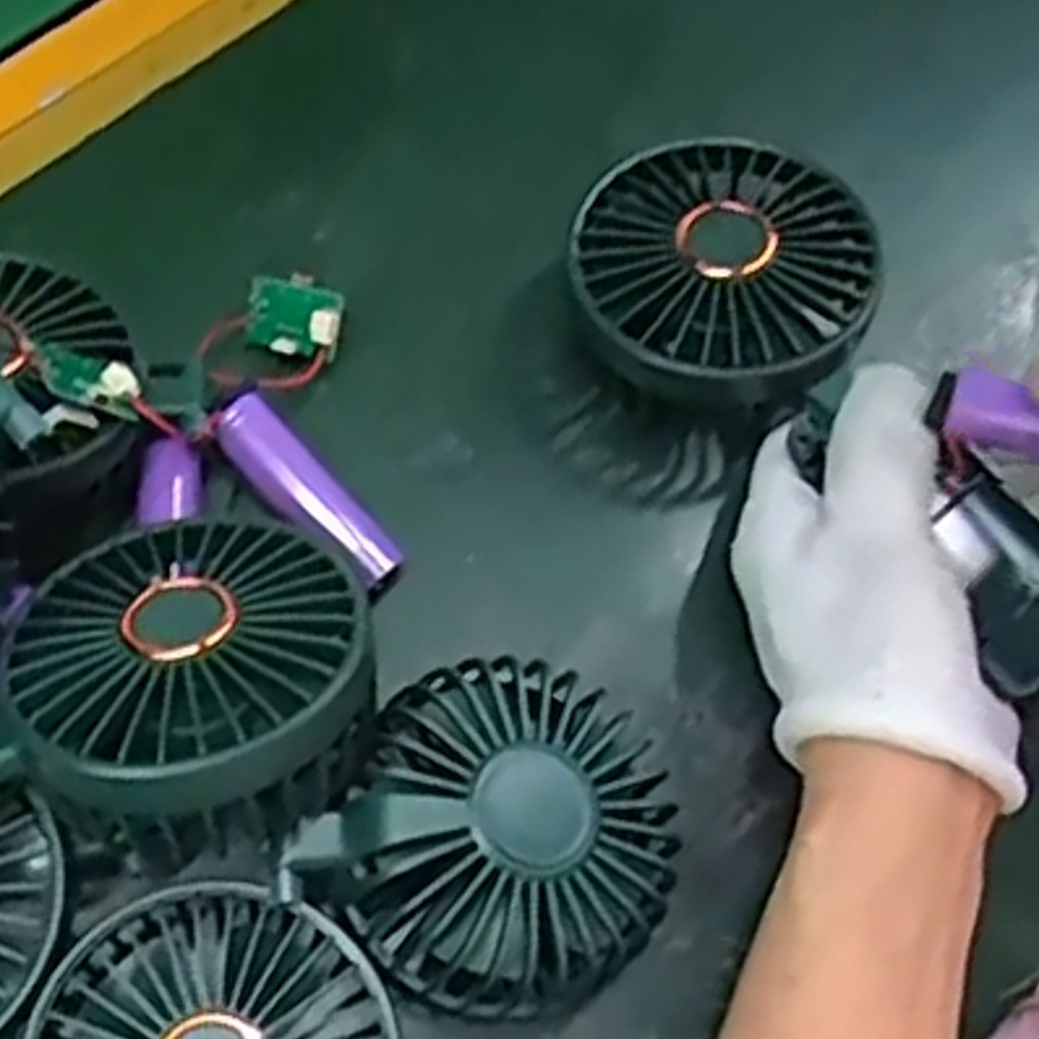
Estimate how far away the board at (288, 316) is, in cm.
44.0
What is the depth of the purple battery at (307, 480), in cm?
42.3
